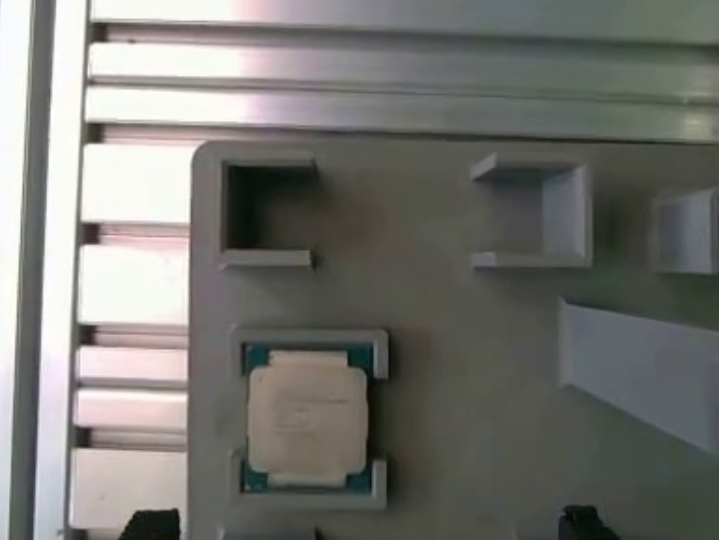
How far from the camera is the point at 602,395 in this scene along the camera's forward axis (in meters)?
0.253

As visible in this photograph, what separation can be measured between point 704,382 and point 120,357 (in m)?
0.208

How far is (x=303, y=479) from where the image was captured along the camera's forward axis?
273 millimetres

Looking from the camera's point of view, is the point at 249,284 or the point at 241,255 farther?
the point at 249,284

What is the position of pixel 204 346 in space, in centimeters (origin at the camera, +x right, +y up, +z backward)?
(-5.9, -2.9, -28.2)

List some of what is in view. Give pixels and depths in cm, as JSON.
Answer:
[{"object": "silver-topped cpu", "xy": [310, 417], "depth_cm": 26.9}, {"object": "grey tray", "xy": [477, 342], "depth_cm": 28.7}]

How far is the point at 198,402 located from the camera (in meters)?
0.282

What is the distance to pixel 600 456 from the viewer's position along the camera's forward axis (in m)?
0.290

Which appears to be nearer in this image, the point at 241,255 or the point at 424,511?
the point at 241,255

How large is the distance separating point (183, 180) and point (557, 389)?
0.542 ft

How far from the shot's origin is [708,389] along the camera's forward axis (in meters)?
0.168

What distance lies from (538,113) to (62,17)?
0.192 meters

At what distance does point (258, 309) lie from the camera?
28.3 cm

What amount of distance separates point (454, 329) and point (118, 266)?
133 mm

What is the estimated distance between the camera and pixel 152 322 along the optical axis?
0.289 m

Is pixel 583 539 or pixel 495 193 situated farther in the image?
pixel 495 193

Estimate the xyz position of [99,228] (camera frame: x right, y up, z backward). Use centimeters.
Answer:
(-10.3, 1.6, -28.9)

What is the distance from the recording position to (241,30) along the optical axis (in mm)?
288
